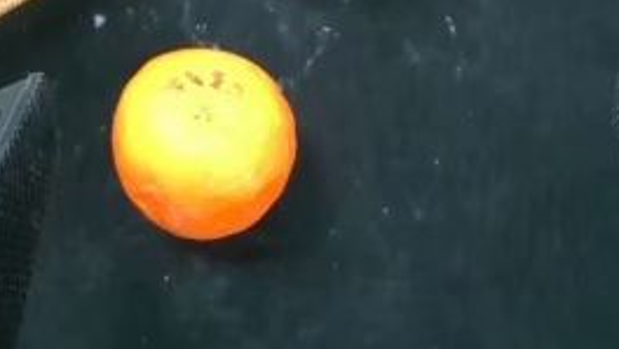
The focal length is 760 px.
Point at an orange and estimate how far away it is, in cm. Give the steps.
Location: (202, 129)
Edges: (205, 50), (205, 240)
Size in the image = 240 − 50 = 190 px
Actual size ≈ 7.3 cm
Depth = focal length × actual size ÷ size in the image = 760 × 7.3 ÷ 190 = 29.2 cm
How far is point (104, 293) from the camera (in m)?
0.31
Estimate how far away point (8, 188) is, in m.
0.10
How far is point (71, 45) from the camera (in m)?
0.36
